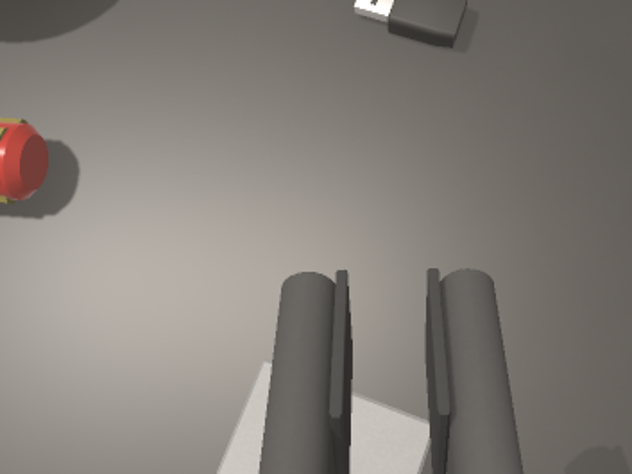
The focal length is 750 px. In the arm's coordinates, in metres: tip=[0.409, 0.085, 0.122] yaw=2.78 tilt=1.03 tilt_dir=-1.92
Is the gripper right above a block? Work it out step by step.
Block: pixel (375, 448)
Spot straight below the gripper: (396, 365)
Gap right in the picture ~ -0.004 m
Gap up in the picture ~ -0.020 m
Picture right, in the arm's axes = (cos(yaw), sin(yaw)) = (cos(2.78), sin(2.78)) = (-0.935, 0.354)
Picture up, in the arm's axes = (-sin(yaw), cos(yaw)) = (-0.354, -0.935)
Move = gap right * picture right + gap up * picture up = -0.004 * (-0.935, 0.354) + (-0.020) * (-0.354, -0.935) = (0.011, 0.017) m
New position = tip + move = (0.409, 0.085) + (0.011, 0.017) = (0.420, 0.102) m
Distance to move = sqrt(0.011**2 + 0.017**2) = 0.02025 m
Lined up (within 0.02 m)? 0.02025 >= 0.02, so no
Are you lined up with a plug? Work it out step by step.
Plug: pixel (414, 9)
Spot straight below the gripper: (396, 365)
Gap right in the picture ~ 0.008 m
Gap up in the picture ~ 0.107 m
Picture right, in the arm's axes = (cos(yaw), sin(yaw)) = (cos(2.78), sin(2.78)) = (-0.935, 0.354)
Picture up, in the arm's axes = (-sin(yaw), cos(yaw)) = (-0.354, -0.935)
Move = gap right * picture right + gap up * picture up = 0.008 * (-0.935, 0.354) + 0.107 * (-0.354, -0.935) = (-0.045, -0.097) m
New position = tip + move = (0.409, 0.085) + (-0.045, -0.097) = (0.364, -0.012) m
Distance to move = sqrt((-0.045)**2 + (-0.097)**2) = 0.107 m
Lined up (within 0.02 m)? 0.107 >= 0.02, so no
